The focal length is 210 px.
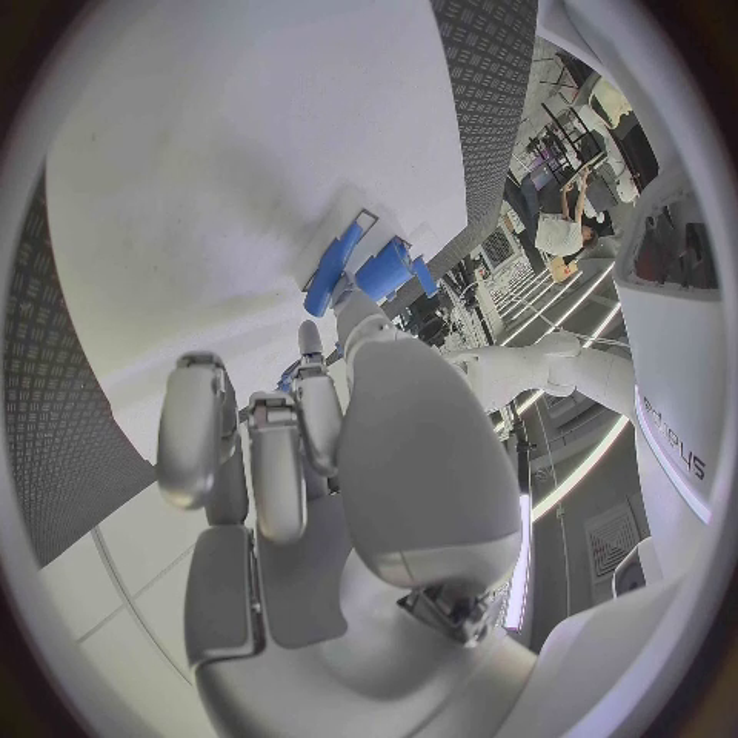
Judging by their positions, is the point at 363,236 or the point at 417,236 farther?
the point at 417,236

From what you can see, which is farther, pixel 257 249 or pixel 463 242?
pixel 463 242

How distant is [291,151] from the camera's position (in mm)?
55

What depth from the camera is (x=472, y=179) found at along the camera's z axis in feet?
0.505

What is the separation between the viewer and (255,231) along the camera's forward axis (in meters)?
0.075

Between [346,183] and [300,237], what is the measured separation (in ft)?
0.108

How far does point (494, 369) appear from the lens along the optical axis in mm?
378

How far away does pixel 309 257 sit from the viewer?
11.0 centimetres

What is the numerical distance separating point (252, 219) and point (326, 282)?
0.170 ft

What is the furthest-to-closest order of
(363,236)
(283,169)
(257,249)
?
(363,236) > (257,249) > (283,169)

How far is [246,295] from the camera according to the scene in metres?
0.107

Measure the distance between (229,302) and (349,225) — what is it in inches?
2.90

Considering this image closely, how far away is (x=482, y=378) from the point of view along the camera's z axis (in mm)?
379

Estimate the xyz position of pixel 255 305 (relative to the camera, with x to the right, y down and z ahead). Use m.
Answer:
(-0.068, -0.033, 0.121)

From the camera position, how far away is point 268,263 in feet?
0.321

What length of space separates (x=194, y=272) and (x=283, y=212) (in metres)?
0.044

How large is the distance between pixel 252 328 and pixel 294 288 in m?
0.040

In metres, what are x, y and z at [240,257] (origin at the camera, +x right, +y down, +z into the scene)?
(-0.056, -0.041, 0.081)

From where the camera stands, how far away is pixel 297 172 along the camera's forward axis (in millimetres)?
65

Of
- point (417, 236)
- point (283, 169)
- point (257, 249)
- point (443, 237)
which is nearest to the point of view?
point (283, 169)

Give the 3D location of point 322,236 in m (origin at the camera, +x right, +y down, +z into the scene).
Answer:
(-0.022, -0.058, 0.102)

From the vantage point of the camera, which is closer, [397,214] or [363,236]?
[363,236]
